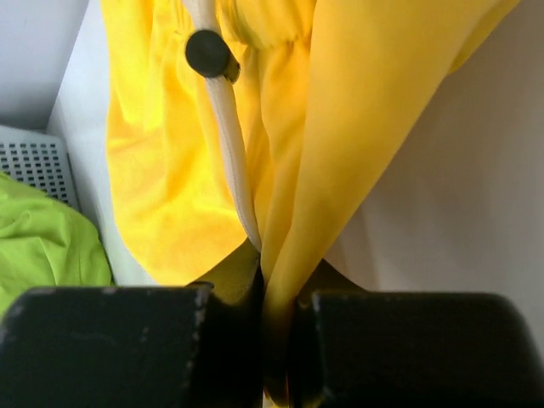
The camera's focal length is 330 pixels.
How far back from the lens is point (71, 263)? Give it in inches. Number only.
17.1
How far back from the lens is point (472, 152)? Give it in inches. Number only.
4.9
How far back from the lens is point (56, 75)? Give it in inches. Number only.
17.7
How far back from the lens is point (59, 32)? Give it in inches. Number only.
14.7
How far back from the lens is point (491, 161)? Give it in inches. Number only.
4.8
How far back from the lens is point (45, 226)? Give it in inches. Number only.
17.2
If I'm looking through this camera, how far away is point (462, 196)? Give it in inches. Number only.
5.2
Report the point-to-point distance between point (59, 32) and point (71, 263). Give it in inches. Number only.
11.1
